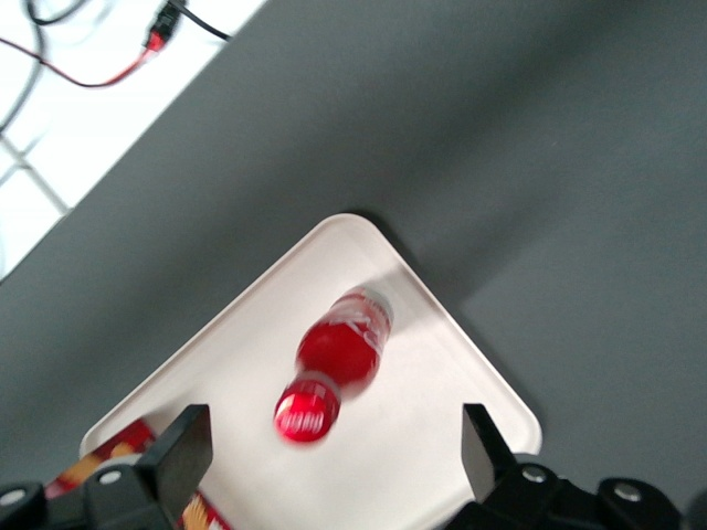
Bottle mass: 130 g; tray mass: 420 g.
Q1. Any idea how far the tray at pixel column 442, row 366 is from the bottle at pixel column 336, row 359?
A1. About 15.8 centimeters

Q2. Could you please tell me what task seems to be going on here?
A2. The gripper appears to be positioned over a tray, perhaps to pick up or place an item on it.

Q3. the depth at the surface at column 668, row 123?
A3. About 31.5 centimeters

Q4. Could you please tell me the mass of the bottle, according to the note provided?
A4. The bottle's mass is given as 130 g.

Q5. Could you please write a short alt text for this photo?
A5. A robot gripper's view of a pale tray on a grey surface, holding a red bottle and partly hiding a red package.

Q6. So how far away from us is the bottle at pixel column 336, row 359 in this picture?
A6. About 22.8 centimeters

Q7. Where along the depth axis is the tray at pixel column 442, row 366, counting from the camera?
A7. About 35.9 centimeters

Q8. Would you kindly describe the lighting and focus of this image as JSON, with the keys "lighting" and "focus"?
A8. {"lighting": "uneven, with an overexposed top-left corner and soft shadows on the grey surface", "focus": "slightly soft"}

